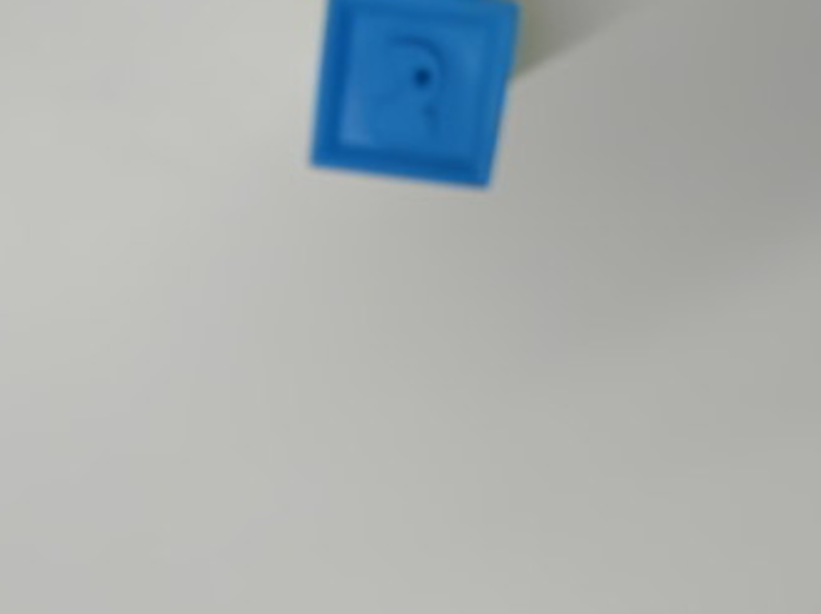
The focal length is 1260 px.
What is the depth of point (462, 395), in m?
0.498
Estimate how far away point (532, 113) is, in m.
0.464
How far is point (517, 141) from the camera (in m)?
0.467
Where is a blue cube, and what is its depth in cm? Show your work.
Pixel: (415, 68)
Edges: (324, 64), (504, 86)
Size in pixels = √((504 - 324)² + (86 - 64)²) = 181 px
True size ≈ 5.1 cm
Depth = focal length · true size / size in pixels = 1260 · 5.1 / 181 = 35.5 cm
